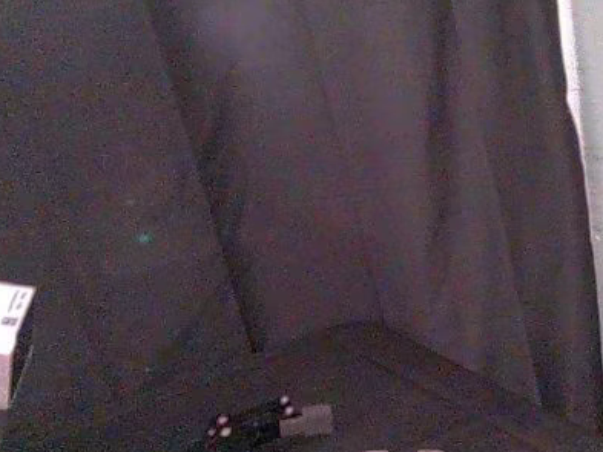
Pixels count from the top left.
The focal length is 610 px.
Estimate the distance from the camera to the spot at pixel (140, 207).
about 0.76 meters
Work out how far the spot at pixel (163, 316) is from the camera's viewpoint.
about 0.79 meters
What's the camera's distance to the spot at pixel (451, 313)?
about 0.86 meters
How far from the camera would you say the spot at pixel (191, 203) is?
about 0.78 meters
Relative to the camera, is the spot at pixel (192, 190) farther off than the spot at pixel (292, 415)? (yes/no)
yes
Depth to the spot at pixel (482, 219), please.
about 0.83 meters
What's the 3D distance the spot at pixel (292, 415) to the spot at pixel (140, 207)?
about 0.43 meters
